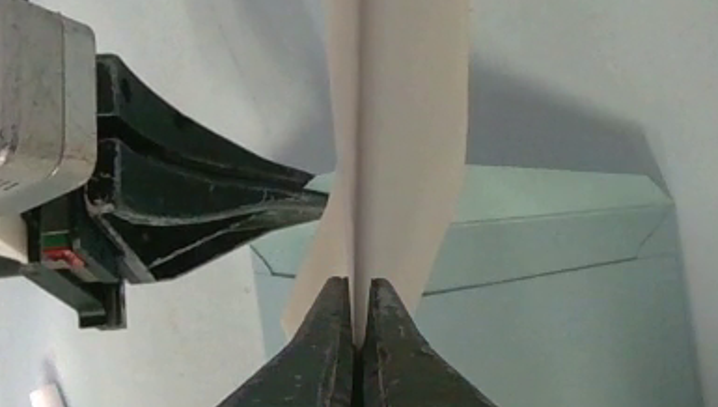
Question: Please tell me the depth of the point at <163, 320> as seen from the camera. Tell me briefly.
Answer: Depth: 47.9 cm.

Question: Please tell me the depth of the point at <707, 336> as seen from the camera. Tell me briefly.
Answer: Depth: 25.8 cm.

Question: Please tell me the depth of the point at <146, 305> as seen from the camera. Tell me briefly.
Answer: Depth: 49.0 cm.

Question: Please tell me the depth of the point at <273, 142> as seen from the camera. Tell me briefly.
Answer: Depth: 39.1 cm.

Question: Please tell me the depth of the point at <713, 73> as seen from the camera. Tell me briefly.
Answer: Depth: 24.6 cm.

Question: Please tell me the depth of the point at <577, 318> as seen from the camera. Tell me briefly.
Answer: Depth: 29.0 cm.

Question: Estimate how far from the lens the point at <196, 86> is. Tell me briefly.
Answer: Depth: 42.6 cm.

